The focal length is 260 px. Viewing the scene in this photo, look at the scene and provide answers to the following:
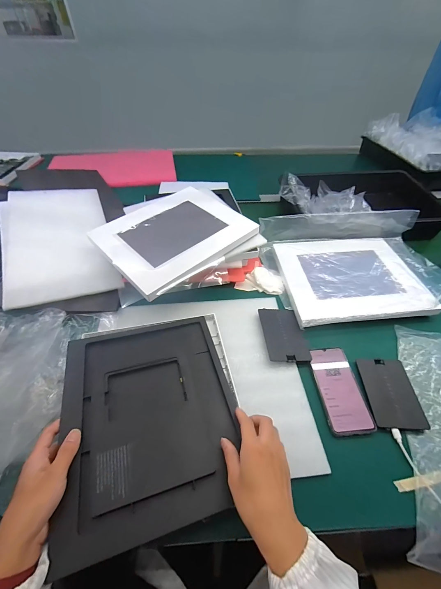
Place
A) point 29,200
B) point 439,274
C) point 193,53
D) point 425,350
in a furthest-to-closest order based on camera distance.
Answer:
1. point 193,53
2. point 29,200
3. point 439,274
4. point 425,350

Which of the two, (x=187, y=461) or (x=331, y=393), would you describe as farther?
(x=331, y=393)

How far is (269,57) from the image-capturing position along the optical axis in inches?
57.19

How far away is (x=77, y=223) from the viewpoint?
25.98 inches

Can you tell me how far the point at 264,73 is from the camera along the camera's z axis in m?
1.533

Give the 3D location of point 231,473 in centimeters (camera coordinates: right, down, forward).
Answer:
(1.4, 21.6, 30.8)

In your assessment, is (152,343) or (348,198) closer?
(152,343)

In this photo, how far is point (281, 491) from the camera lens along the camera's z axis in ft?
0.936

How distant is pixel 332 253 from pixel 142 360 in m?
0.514

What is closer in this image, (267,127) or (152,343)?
(152,343)

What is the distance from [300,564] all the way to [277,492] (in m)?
0.056

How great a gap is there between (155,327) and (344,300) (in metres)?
0.392

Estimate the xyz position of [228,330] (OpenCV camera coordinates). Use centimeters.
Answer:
(1.7, 7.3, 51.6)

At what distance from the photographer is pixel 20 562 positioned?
9.85 inches

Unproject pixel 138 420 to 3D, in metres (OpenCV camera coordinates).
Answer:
(-0.119, 0.183, 0.369)

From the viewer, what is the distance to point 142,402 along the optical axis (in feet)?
1.276

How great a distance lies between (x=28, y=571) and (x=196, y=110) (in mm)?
2113

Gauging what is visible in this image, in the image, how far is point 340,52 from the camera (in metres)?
1.356

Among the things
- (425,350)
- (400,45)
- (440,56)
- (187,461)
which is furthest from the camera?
(400,45)

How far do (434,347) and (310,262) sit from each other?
297mm

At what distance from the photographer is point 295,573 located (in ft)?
0.769

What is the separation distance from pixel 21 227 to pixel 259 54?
163.4 centimetres

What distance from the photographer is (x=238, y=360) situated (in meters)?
0.479
